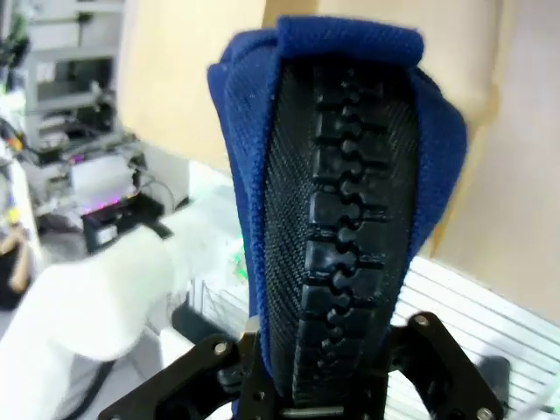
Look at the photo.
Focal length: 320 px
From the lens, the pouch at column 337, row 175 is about 5.9 centimetres away.
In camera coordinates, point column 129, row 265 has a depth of 37.7 centimetres.
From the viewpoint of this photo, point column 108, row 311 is 31.8 centimetres away.
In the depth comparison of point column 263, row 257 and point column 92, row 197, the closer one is point column 263, row 257.
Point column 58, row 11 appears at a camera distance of 171.9 centimetres.
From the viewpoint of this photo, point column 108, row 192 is 186.3 centimetres away.
